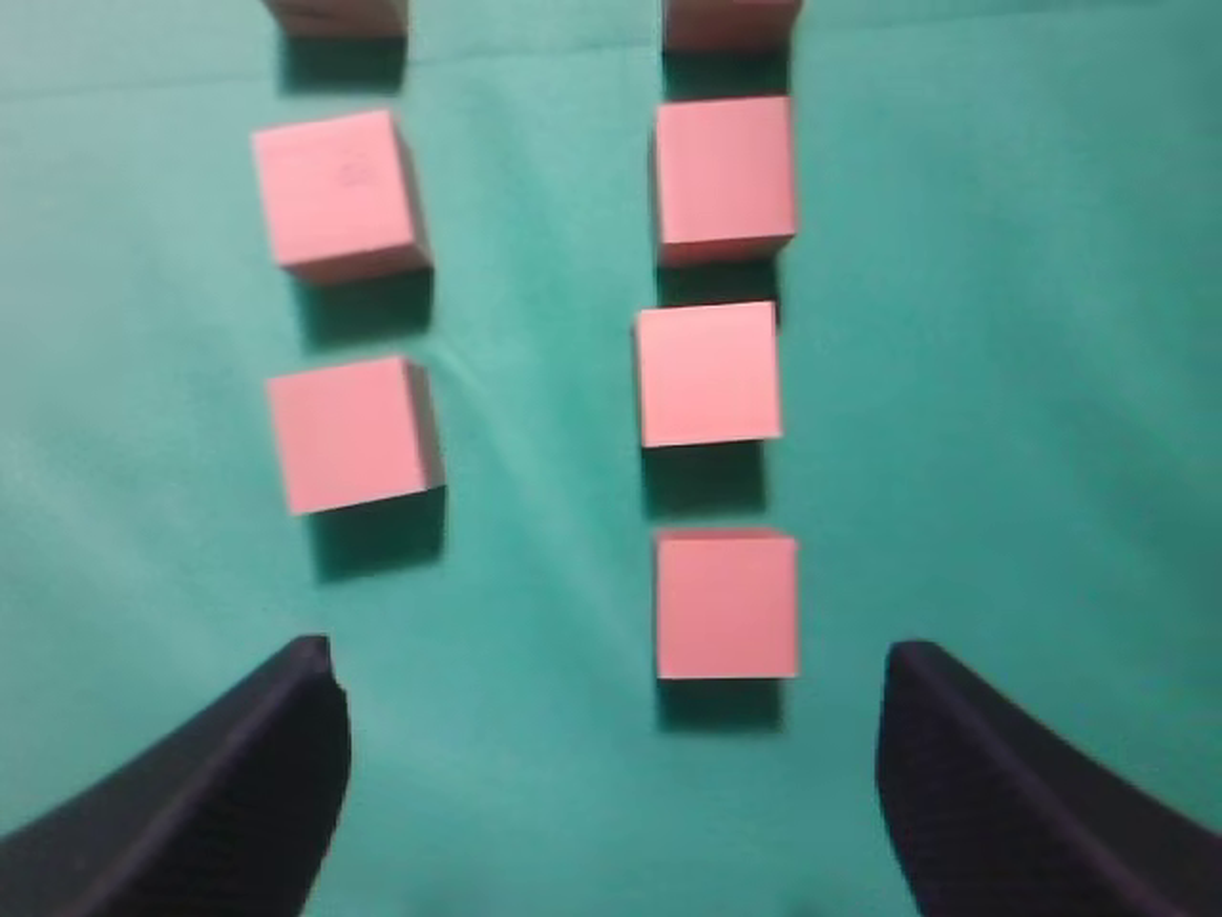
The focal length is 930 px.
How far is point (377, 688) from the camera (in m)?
0.231
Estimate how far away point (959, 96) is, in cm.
23.5
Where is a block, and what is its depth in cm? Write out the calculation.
Position in the image: (707, 358)
Opposite edges: (639, 379), (778, 369)
Span in pixels = √((778 - 639)² + (379 - 369)²) = 139 px
Real span ≈ 3.0 cm
Distance = focal length · real span / span in pixels = 930 · 3.0 / 139 = 20.1 cm
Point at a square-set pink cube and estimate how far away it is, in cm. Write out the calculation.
Position in the image: (354, 425)
Opposite edges: (279, 448), (435, 418)
Span in pixels = √((435 - 279)² + (448 - 418)²) = 159 px
Real span ≈ 3.5 cm
Distance = focal length · real span / span in pixels = 930 · 3.5 / 159 = 20.5 cm
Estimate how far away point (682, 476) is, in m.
0.232
